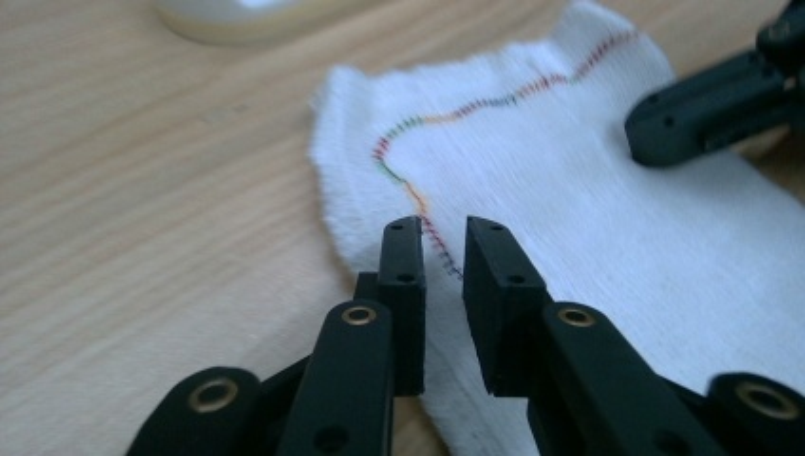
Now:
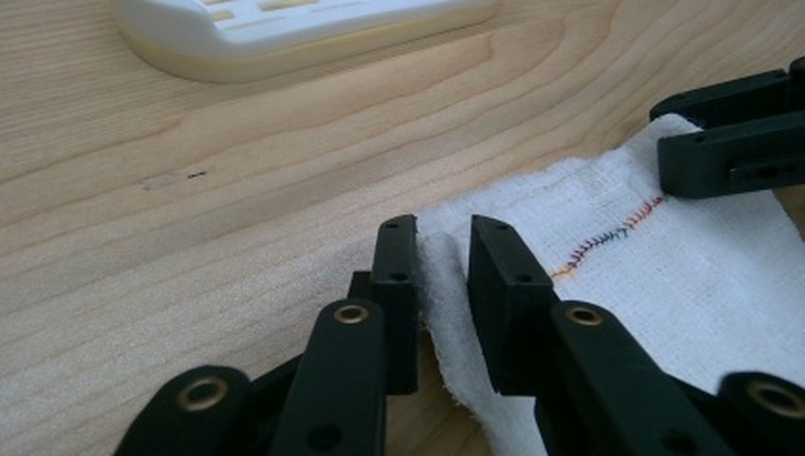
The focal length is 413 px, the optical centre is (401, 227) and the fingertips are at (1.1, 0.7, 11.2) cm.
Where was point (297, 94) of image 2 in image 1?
[304, 44]
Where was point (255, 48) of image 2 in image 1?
[265, 9]
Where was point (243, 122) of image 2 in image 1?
[267, 69]
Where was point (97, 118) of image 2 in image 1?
[158, 81]
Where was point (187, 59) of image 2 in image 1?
[214, 26]
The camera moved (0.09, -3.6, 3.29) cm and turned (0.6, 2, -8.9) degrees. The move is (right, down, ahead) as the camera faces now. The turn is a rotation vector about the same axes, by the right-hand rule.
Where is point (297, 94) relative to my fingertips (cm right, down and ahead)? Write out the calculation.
Same point in image 1: (304, 44)
Lens distortion: small
Corrected for the turn = (304, 44) rotated by (-0.6, -2, 8.9) degrees = (319, 34)
Disparity in y = 34 - 94 = -60 px
Pixels from centre = 34 - 227 = -193 px
Depth = (focal length * move down - pixels from centre * move ahead) / disparity = (413 * (-3.6) - (-193) * 3.29) / (-60) = (-1486.8 - (-634.97)) / (-60) = -851.83 / (-60) = 14.2 cm
Right of the camera = (x - centre x) * depth / focal length = (297 - 401) * 14.2 / 413 = -3.6 cm
Down from the camera = (y - centre y) * depth / focal length = (94 - 227) * 14.2 / 413 = -4.6 cm
Offset = (right, down, depth) - fingertips = (-3.6, -4.6, 14.2) - (1.1, 0.7, 11.2) = (-4.7, -5.3, 3.0) cm
Would closing now pinch that exact spot? no
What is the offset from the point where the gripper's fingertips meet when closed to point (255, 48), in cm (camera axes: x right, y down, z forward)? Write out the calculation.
Same point in image 1: (265, 9)
Lens distortion: small
Corrected for the turn = (265, 9) rotated by (-0.6, -2, 8.9) degrees = (285, -7)
Disparity in y = -7 - 48 = -55 px
Pixels from centre = -7 - 227 = -234 px
Depth = (focal length * move down - pixels from centre * move ahead) / disparity = (413 * (-3.6) - (-234) * 3.29) / (-55) = (-1486.8 - (-769.86)) / (-55) = -716.94 / (-55) = 13.0 cm
Right of the camera = (x - centre x) * depth / focal length = (255 - 401) * 13.0 / 413 = -4.6 cm
Down from the camera = (y - centre y) * depth / focal length = (48 - 227) * 13.0 / 413 = -5.6 cm
Offset = (right, down, depth) - fingertips = (-4.6, -5.6, 13.0) - (1.1, 0.7, 11.2) = (-5.7, -6.3, 1.8) cm
Would closing now pinch that exact spot? no
